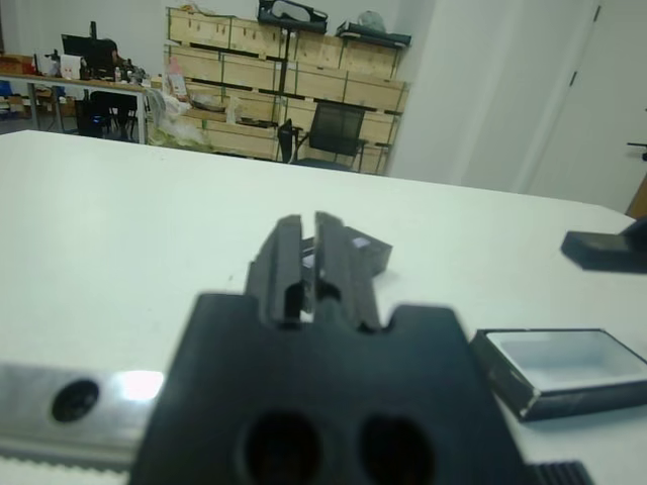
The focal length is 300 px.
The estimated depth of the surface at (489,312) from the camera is 24 centimetres.
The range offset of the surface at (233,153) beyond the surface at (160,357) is 224 centimetres.
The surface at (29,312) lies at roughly 17 centimetres from the camera.
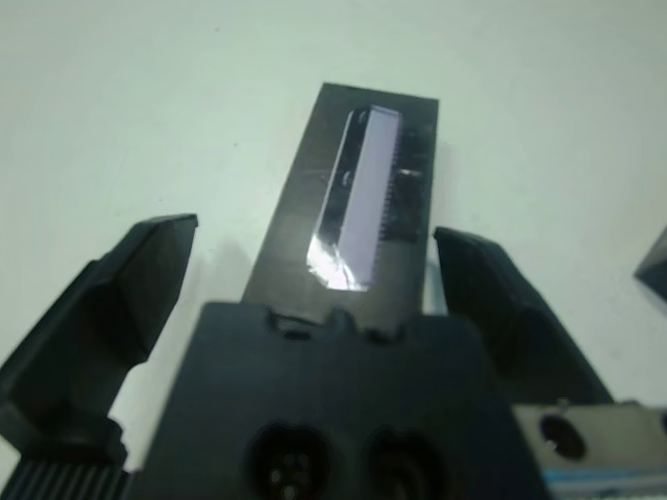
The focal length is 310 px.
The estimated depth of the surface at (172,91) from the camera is 18 centimetres.
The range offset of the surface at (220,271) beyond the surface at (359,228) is 2 centimetres.
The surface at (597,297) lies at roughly 12 centimetres from the camera.
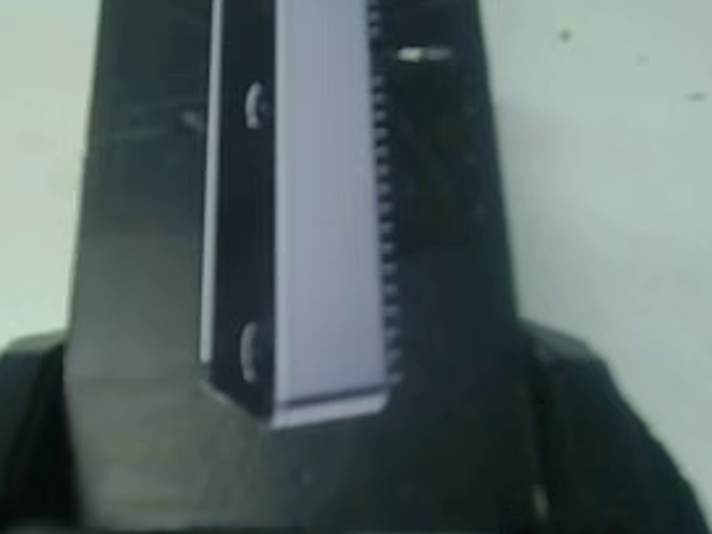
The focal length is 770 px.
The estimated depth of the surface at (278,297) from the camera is 9 centimetres.
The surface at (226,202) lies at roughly 10 centimetres from the camera.
